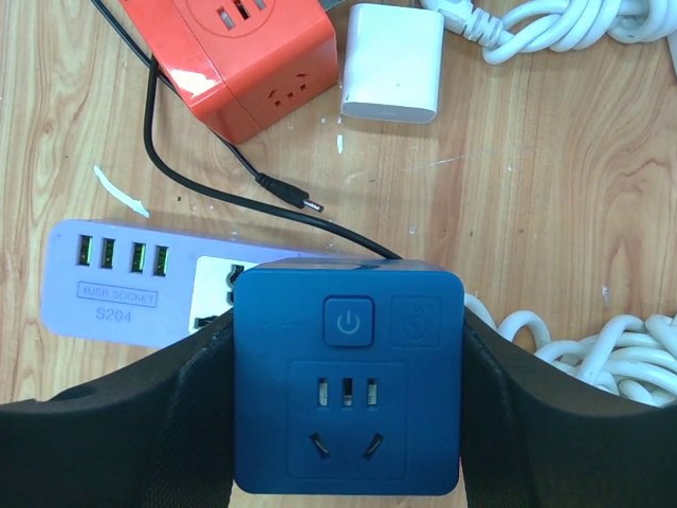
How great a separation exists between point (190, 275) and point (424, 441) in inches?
4.73

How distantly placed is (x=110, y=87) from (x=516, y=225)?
20.5cm

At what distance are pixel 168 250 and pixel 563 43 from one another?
0.193 metres

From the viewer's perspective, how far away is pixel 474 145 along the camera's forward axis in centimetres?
21.7

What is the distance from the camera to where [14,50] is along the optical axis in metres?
0.220

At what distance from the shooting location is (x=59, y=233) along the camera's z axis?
194mm

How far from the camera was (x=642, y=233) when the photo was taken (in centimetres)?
21.7

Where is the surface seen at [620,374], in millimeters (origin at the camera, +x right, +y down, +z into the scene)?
(119, 51, 183)

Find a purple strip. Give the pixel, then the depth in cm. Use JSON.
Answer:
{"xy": [122, 286], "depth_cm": 19.3}

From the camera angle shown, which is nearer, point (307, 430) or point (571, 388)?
point (571, 388)

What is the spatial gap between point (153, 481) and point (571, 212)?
0.210m

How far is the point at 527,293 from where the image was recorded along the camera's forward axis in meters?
0.220

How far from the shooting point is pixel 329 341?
4.47 inches

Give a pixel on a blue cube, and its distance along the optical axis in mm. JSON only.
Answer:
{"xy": [347, 349], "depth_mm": 115}

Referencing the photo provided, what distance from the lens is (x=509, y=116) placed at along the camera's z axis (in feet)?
0.706

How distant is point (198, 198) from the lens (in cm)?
22.2

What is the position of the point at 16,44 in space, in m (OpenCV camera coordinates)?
(-0.149, -0.097, 0.220)

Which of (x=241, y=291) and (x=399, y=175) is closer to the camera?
(x=241, y=291)

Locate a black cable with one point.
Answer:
(164, 167)
